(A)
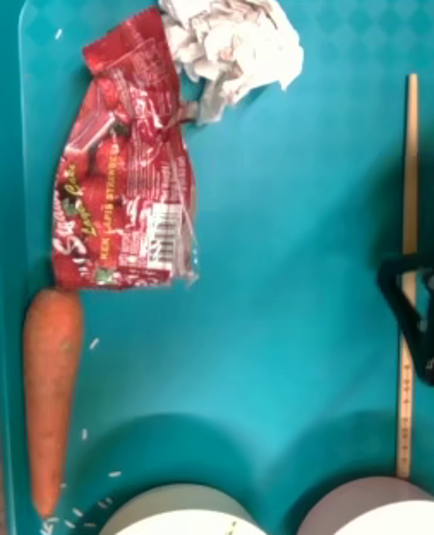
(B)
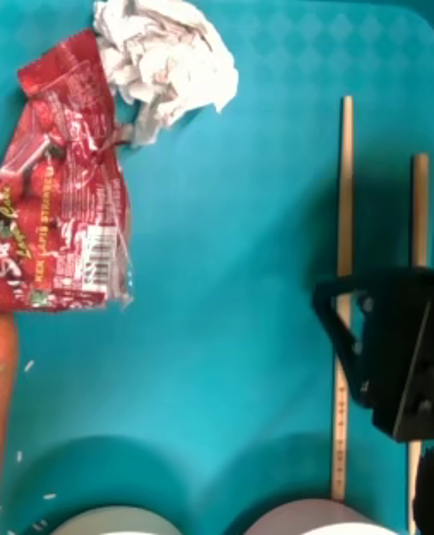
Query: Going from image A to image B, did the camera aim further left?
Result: No.
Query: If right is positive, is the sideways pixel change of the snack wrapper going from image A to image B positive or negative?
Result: Negative.
